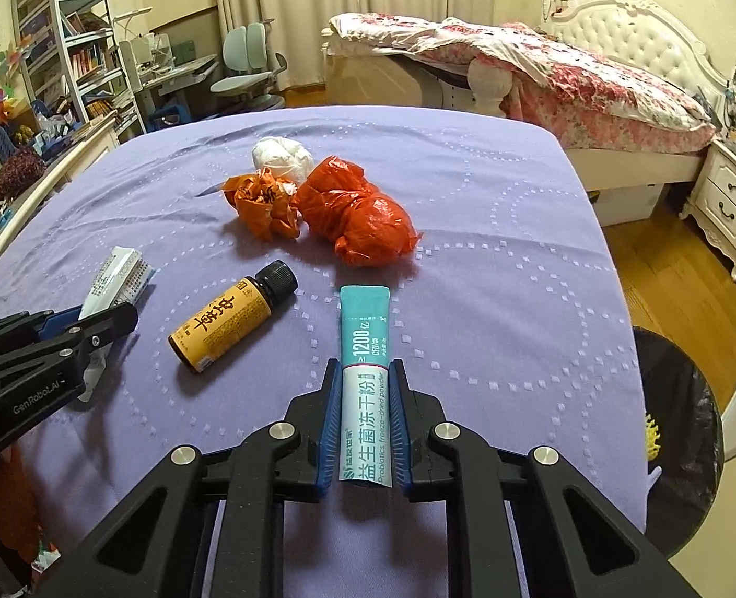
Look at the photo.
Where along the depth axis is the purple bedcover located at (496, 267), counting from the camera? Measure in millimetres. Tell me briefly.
Depth: 173 mm.

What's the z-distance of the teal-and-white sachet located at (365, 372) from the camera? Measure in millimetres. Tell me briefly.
The camera is 116 mm from the teal-and-white sachet located at (365, 372).

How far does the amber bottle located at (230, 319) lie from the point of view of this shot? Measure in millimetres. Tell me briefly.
141 mm from the camera.

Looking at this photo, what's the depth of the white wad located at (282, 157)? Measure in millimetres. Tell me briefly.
I'd estimate 209 mm.

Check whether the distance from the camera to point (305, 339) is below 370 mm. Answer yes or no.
Yes.

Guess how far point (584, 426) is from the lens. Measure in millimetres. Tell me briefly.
It's roughly 109 mm from the lens.

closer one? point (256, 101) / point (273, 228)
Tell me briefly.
Point (273, 228) is closer.

